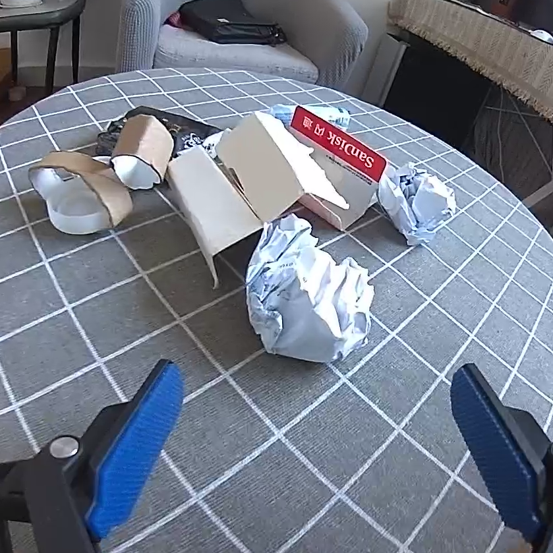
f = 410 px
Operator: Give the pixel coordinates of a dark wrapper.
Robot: (x=185, y=130)
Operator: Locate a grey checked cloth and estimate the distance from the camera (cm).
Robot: (x=292, y=455), 14cm
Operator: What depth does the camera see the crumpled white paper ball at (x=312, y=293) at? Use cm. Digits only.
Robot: 15
